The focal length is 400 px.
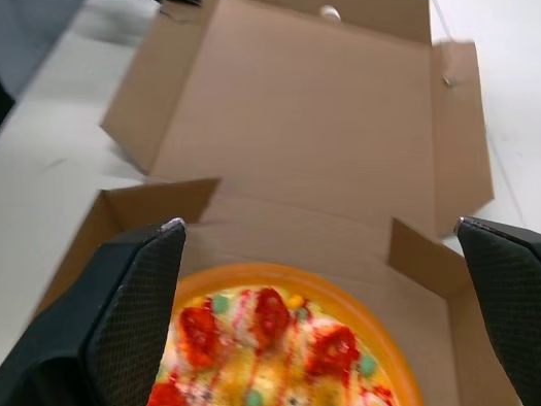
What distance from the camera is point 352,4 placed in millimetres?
397

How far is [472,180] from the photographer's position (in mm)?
293

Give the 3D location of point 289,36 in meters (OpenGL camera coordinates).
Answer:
(0.018, 0.163, -0.390)

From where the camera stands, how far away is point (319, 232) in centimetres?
27.6

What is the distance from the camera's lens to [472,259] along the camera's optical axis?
0.095 metres

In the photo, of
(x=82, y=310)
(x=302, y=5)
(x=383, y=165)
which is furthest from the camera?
(x=302, y=5)

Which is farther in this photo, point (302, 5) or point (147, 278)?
point (302, 5)

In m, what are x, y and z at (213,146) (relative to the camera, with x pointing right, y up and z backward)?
(-0.042, 0.042, -0.304)

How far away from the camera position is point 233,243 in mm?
262

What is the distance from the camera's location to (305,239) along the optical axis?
27.1cm

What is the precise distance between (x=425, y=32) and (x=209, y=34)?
8.62 inches

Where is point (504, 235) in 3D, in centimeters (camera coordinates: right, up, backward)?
(4.9, -0.7, -8.1)

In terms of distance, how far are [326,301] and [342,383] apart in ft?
0.147

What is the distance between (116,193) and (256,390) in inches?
5.02

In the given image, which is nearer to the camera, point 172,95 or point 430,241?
point 430,241

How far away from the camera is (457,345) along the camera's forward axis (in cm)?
24.1

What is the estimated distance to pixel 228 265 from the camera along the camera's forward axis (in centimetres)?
23.7

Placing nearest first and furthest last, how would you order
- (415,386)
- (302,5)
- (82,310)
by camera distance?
(82,310)
(415,386)
(302,5)

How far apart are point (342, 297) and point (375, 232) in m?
0.067

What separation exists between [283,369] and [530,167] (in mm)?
283

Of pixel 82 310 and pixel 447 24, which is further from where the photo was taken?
pixel 447 24

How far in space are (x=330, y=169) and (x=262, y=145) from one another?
55 millimetres

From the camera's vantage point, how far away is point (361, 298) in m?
0.254
